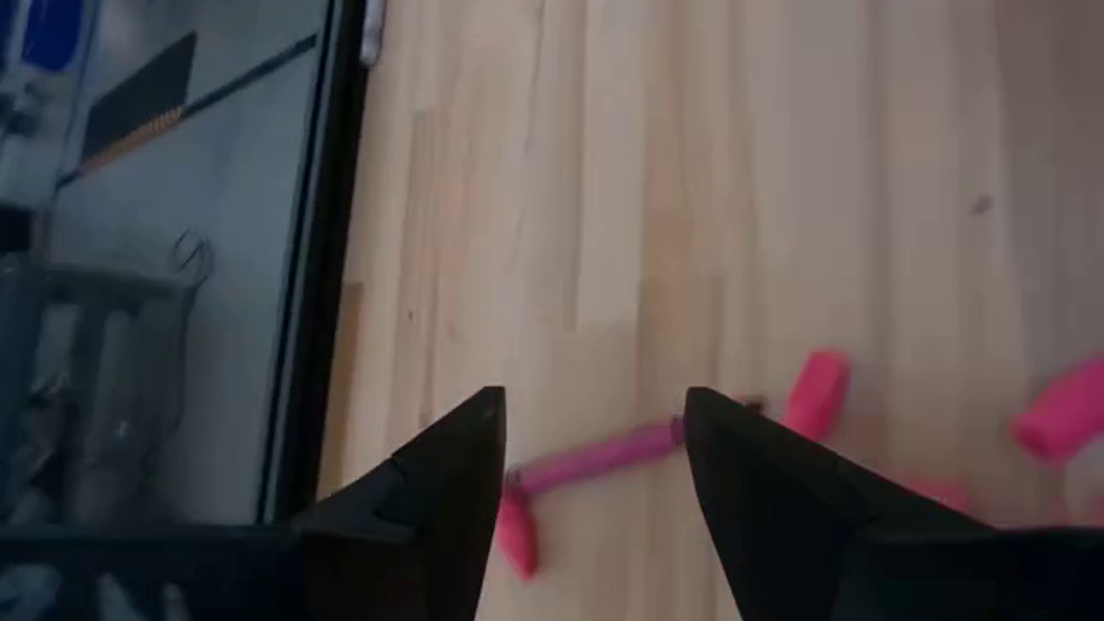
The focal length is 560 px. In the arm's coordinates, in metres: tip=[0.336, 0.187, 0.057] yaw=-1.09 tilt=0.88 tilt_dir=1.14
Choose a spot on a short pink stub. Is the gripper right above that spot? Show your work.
Short pink stub: pixel (815, 392)
Going straight down, the gripper lands at: (717, 435)
Error right in the image ≈ 0.027 m
Error up in the image ≈ 0.008 m
Image right, in the arm's axes = (cos(yaw), sin(yaw)) = (cos(-1.09), sin(-1.09)) = (0.462, -0.887)
Image up, in the arm's axes = (-sin(yaw), cos(yaw)) = (0.887, 0.462)
Move = error right * image right + error up * image up = 0.027 * (0.462, -0.887) + 0.008 * (0.887, 0.462) = (0.020, -0.020) m
Goal = tip + move = (0.336, 0.187) + (0.020, -0.020) = (0.356, 0.167) m
Distance to move = sqrt(0.020^2 + (-0.020)^2) = 0.028 m
Lined up (within 0.02 m)? 0.028 >= 0.02, so no
